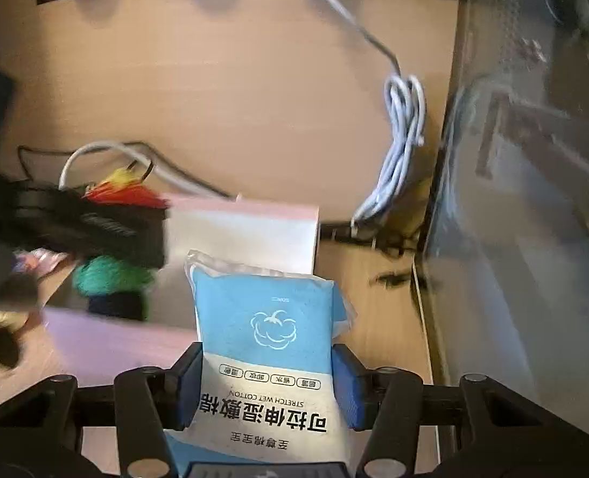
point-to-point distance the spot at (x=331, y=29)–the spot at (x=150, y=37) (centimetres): 20
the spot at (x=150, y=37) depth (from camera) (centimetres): 40
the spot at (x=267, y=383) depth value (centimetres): 12
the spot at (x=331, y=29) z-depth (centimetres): 36
